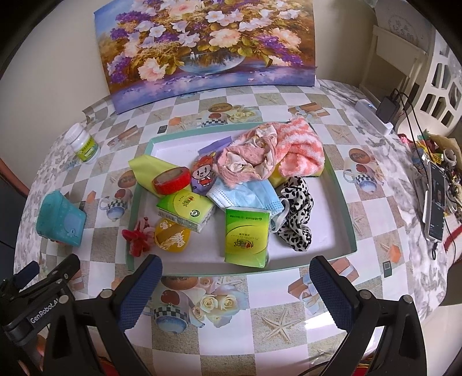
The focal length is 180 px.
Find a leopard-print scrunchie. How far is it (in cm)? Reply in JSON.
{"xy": [297, 214], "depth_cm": 17.7}
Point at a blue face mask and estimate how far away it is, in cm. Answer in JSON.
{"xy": [245, 197], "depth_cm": 20.3}
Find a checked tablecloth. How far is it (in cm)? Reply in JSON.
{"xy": [231, 289], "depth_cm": 20.0}
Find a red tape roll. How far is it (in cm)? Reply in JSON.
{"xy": [172, 181], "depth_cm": 21.6}
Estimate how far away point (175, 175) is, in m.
0.227
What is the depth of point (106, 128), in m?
0.386
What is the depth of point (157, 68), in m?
0.336
